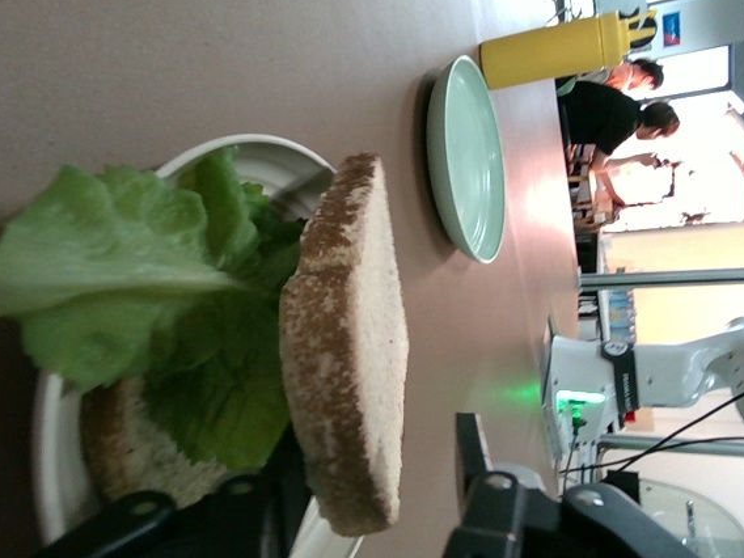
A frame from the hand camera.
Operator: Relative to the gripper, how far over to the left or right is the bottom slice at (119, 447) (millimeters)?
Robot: 77 millimeters to the left.
